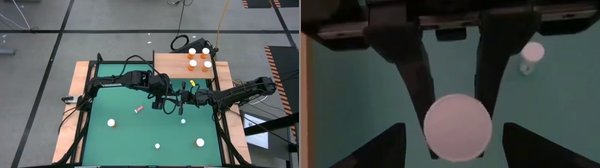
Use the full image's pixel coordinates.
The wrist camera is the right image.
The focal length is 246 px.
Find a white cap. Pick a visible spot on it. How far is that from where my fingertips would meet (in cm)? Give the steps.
Where the fingertips would meet: at (455, 135), depth ≈ 11.0 cm
White cap: at (456, 127), depth ≈ 9.4 cm
Ahead = object depth − fingertip depth = 9.4 − 11.0 = -1.6 cm
Right of the fingertips ≈ -0.1 cm
Down from the fingertips ≈ -0.6 cm
Total distance = √(ahead² + right² + down²) = √((-1.6)² + (-0.1)² + (-0.6)²) = 1.7 cm
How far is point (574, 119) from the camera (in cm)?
33.3
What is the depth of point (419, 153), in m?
0.368
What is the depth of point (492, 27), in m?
0.125
